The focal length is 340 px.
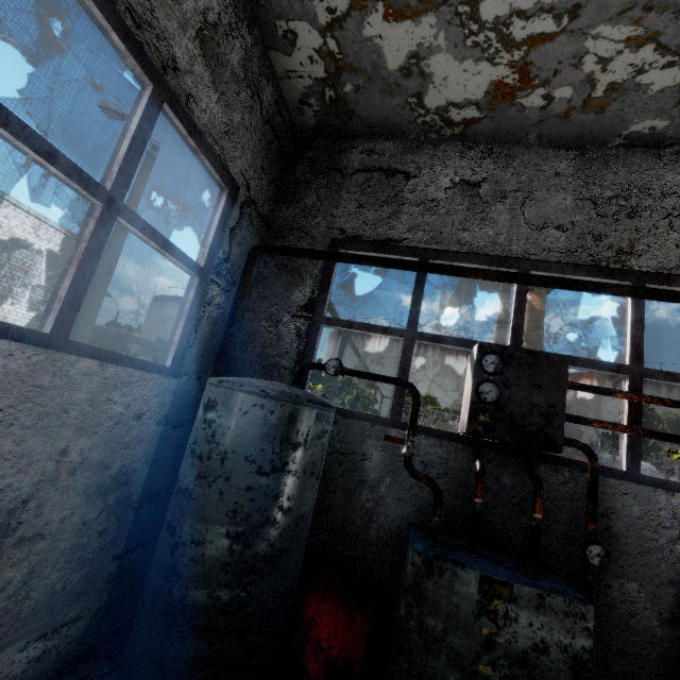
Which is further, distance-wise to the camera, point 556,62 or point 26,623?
point 556,62

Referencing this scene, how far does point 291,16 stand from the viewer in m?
3.96

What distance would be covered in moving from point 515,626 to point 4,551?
382cm

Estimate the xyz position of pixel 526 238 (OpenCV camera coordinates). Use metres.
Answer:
(2.48, -1.35, 4.53)

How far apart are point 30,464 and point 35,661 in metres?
1.72

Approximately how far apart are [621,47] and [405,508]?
5.49m

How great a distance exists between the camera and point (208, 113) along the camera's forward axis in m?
3.56

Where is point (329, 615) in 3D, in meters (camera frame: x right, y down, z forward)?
(-0.09, 2.46, 3.03)

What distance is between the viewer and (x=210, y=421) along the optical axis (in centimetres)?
319

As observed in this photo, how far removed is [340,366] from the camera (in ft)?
13.1

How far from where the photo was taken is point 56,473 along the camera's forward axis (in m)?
2.62

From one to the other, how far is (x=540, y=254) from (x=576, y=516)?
3.12 m

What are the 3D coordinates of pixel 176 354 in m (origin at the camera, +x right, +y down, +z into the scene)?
(-1.81, 0.16, 3.77)

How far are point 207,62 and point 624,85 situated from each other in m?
4.61

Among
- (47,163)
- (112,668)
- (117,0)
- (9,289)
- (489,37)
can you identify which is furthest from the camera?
(9,289)

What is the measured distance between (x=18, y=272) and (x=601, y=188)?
30.6 metres

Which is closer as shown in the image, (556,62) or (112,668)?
(112,668)

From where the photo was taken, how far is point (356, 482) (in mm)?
4129

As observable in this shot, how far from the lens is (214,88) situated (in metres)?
3.58

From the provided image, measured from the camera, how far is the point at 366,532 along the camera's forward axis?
13.0 ft

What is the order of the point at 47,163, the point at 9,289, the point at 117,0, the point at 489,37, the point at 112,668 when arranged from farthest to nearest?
the point at 9,289 > the point at 489,37 > the point at 112,668 > the point at 117,0 > the point at 47,163

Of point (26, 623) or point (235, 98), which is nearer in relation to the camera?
point (26, 623)

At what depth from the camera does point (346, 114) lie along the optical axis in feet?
16.6
